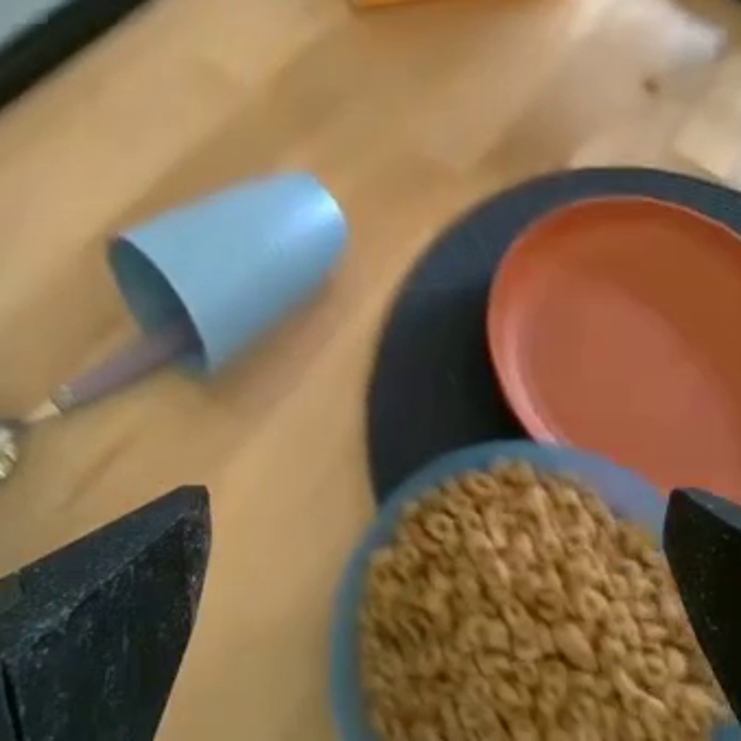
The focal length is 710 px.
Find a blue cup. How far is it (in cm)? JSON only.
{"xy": [224, 261], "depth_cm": 32.0}
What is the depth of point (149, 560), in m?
0.084
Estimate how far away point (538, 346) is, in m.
0.394
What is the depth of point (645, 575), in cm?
29.8
